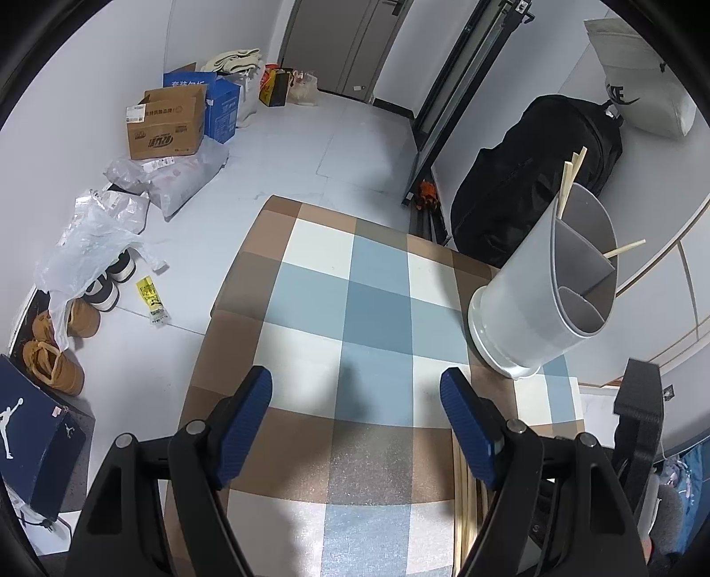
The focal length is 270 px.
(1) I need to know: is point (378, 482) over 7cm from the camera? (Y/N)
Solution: Y
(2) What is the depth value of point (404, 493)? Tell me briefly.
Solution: I'd estimate 16.2cm.
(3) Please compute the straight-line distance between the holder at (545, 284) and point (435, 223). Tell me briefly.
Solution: About 93.5cm apart.
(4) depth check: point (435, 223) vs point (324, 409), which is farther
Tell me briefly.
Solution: My answer is point (435, 223).
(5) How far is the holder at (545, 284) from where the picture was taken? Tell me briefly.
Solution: It's about 17.0cm away.
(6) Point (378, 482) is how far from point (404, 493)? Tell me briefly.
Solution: It comes to 2.3cm.
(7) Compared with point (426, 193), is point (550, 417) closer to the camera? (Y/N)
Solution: Y
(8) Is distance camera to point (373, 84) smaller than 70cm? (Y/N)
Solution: N
